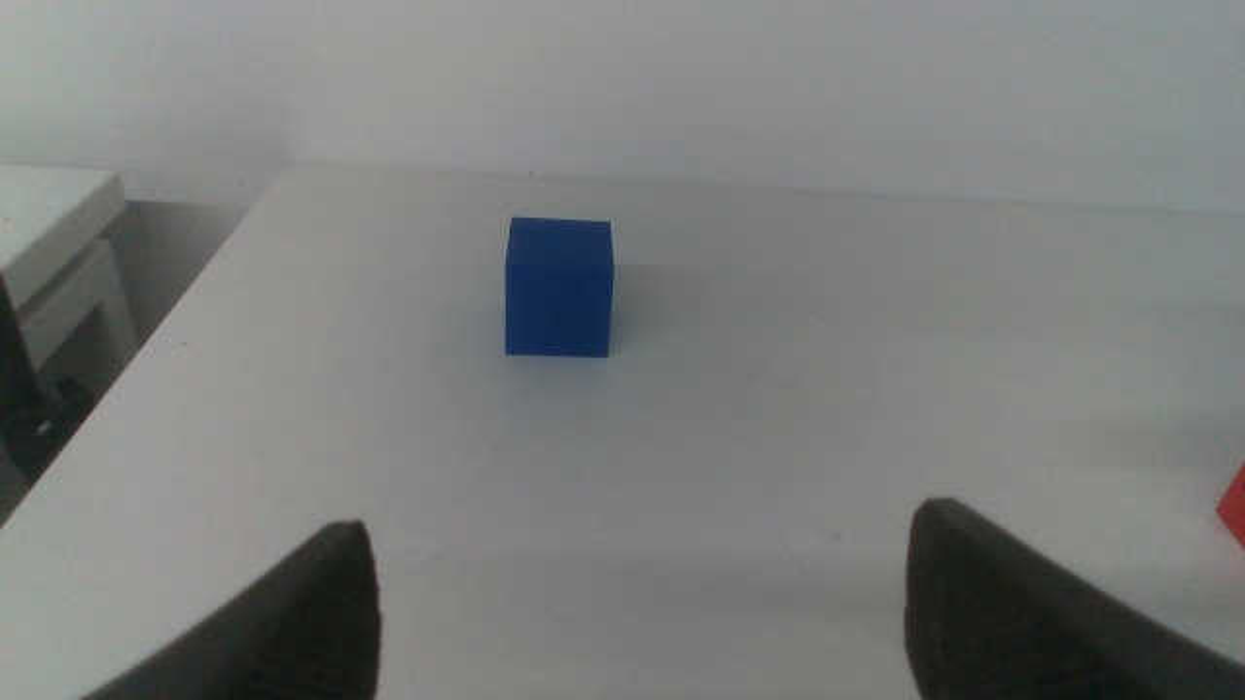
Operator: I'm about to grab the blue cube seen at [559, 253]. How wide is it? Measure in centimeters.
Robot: About 4.9 cm.
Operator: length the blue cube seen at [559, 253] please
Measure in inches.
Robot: About 2.7 in.
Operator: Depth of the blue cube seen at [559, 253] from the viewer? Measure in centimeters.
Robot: Its depth is about 41.7 cm.
